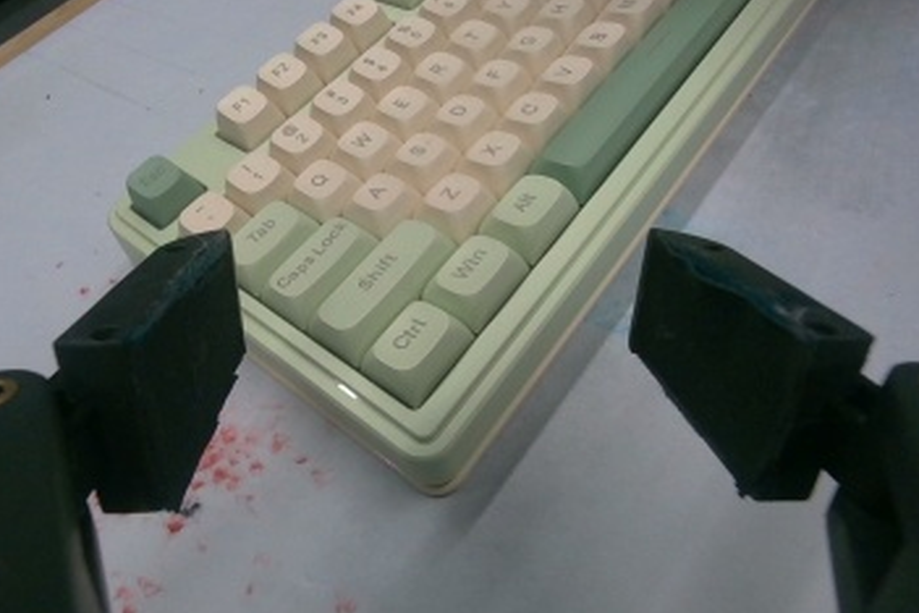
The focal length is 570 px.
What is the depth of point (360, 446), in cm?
14.9
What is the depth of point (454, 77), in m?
0.18
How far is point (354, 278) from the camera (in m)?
0.14
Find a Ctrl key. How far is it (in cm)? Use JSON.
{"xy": [414, 354], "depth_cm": 12.7}
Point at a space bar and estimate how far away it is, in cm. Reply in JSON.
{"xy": [587, 148], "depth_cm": 15.1}
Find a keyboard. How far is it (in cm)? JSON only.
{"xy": [438, 166], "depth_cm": 16.1}
